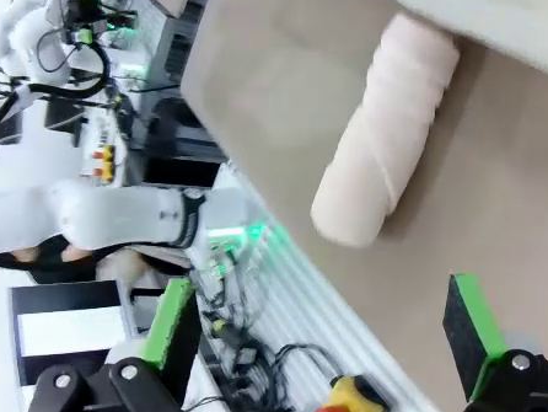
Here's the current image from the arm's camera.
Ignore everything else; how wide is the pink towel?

7 cm

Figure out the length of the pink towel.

21 cm

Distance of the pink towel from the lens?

38 cm

